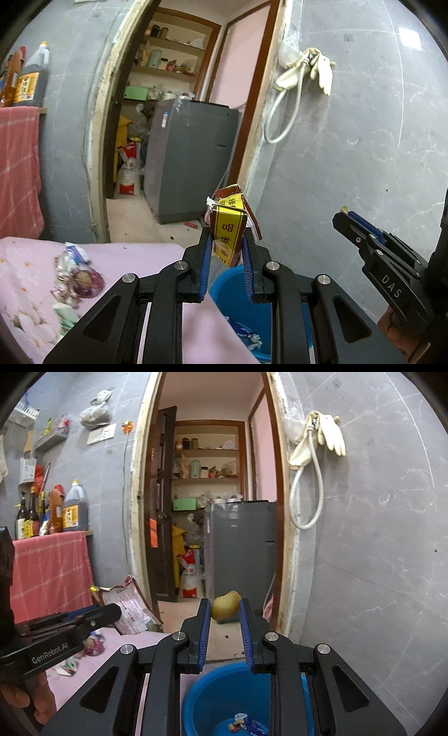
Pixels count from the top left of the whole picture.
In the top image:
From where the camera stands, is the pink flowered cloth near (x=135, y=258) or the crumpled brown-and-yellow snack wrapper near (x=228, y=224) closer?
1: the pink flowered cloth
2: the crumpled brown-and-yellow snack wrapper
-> 2: the crumpled brown-and-yellow snack wrapper
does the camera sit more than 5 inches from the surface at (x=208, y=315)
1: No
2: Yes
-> 2: Yes
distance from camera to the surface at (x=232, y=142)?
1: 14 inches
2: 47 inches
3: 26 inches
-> 2: 47 inches
